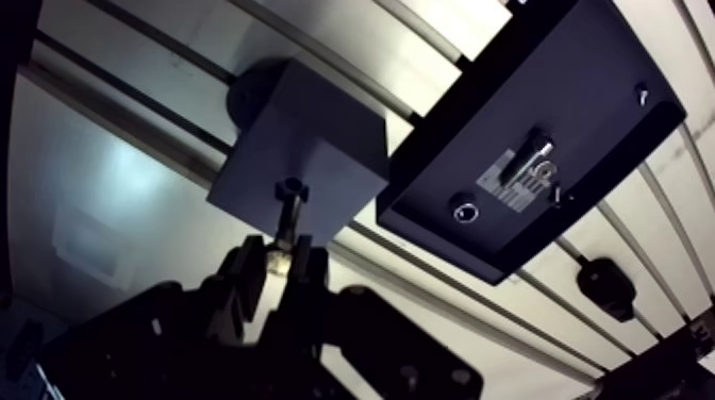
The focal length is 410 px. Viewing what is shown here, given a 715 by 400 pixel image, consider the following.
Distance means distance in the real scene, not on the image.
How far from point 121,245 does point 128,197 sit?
65 millimetres

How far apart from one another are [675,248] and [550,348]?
0.656 feet

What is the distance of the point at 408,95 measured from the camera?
0.822 ft

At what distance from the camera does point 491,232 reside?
31.3 centimetres

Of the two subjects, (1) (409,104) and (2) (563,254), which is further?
(2) (563,254)

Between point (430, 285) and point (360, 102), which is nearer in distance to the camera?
point (360, 102)

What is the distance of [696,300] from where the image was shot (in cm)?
39.0

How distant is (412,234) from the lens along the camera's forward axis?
28.9 cm

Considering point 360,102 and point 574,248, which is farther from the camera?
point 574,248

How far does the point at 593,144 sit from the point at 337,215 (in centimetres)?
19.2

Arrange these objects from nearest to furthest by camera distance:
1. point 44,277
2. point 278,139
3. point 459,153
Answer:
point 278,139 → point 459,153 → point 44,277

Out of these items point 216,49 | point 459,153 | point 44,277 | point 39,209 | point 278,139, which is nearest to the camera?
point 278,139

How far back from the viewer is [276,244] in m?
0.172

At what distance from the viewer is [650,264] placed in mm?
355

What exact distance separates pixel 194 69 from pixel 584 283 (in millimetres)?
384

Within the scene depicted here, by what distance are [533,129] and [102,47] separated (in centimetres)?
30.3

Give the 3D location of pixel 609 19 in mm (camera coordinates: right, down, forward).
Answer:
(160, -120, 197)

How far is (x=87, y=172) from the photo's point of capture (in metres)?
0.282

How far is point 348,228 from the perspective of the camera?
32.7 centimetres

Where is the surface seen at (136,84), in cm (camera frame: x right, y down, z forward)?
(-15.2, -8.9, 24.7)

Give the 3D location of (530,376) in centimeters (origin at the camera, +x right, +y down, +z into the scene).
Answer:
(23.0, 21.5, 46.4)

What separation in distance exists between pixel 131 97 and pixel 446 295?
0.321m

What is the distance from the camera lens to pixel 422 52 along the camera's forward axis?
0.232m
